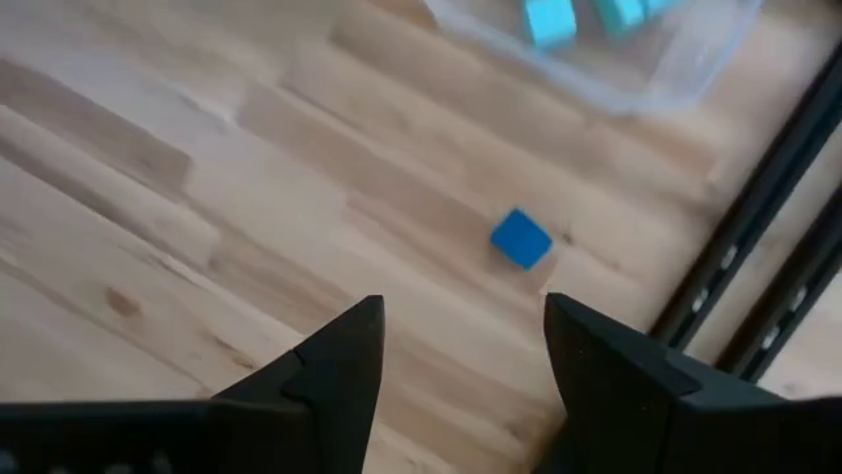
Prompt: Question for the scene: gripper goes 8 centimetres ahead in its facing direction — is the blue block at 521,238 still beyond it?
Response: yes

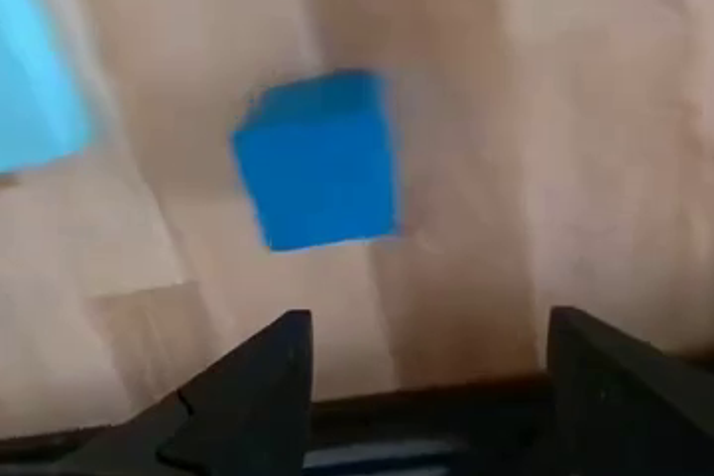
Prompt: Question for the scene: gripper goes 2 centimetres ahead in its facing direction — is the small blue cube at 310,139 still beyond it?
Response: yes

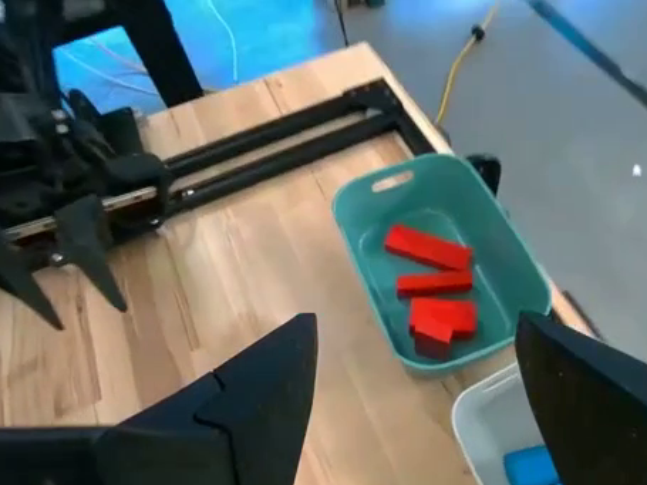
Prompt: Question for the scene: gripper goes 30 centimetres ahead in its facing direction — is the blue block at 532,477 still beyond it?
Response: no

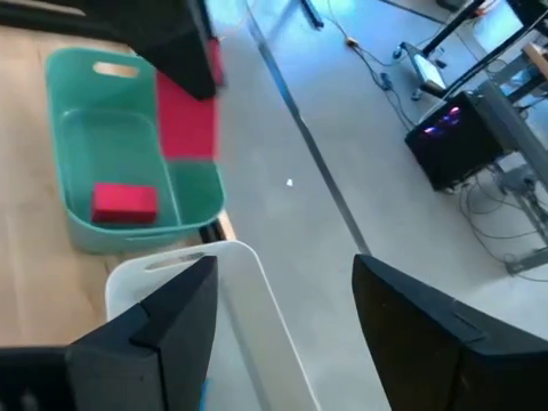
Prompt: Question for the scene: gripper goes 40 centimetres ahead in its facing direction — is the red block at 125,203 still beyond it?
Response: no

